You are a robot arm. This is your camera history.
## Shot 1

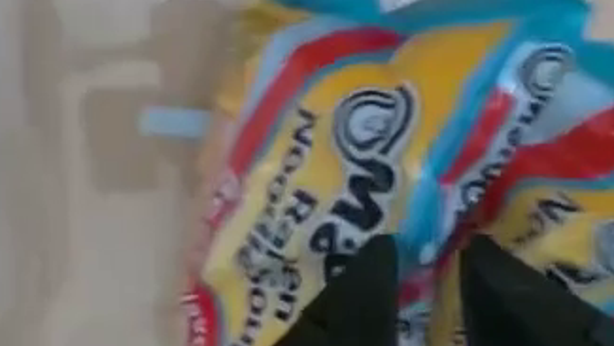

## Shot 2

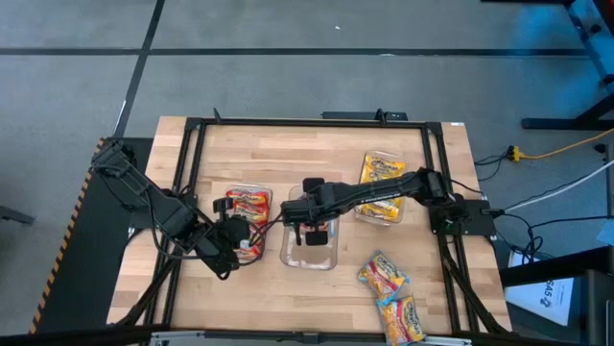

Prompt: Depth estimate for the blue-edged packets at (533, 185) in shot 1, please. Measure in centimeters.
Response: 13.8 cm

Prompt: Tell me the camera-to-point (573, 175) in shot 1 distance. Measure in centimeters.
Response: 13.6 cm

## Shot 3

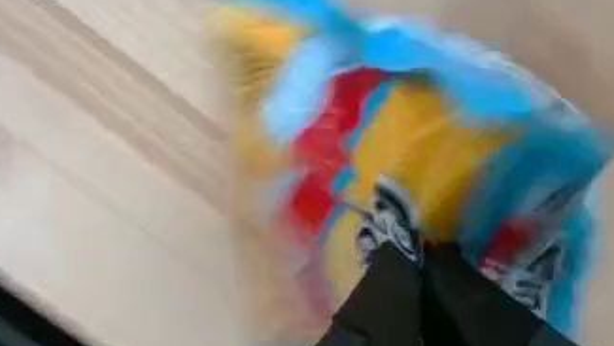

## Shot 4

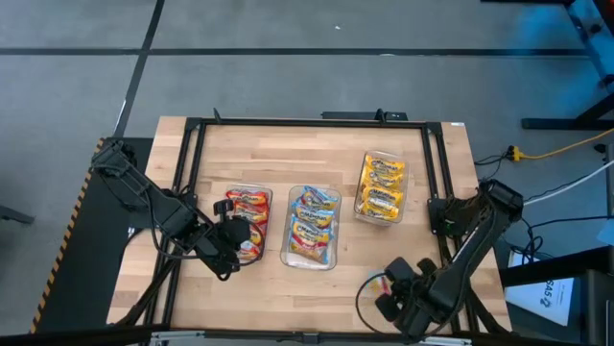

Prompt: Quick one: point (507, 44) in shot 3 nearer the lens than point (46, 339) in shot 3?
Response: yes

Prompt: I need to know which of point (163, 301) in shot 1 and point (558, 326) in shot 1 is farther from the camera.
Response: point (163, 301) in shot 1

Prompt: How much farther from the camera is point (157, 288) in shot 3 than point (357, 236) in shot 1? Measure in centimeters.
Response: 10.2 cm

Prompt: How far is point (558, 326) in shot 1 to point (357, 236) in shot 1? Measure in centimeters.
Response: 5.7 cm

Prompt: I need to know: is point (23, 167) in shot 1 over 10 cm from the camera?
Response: yes

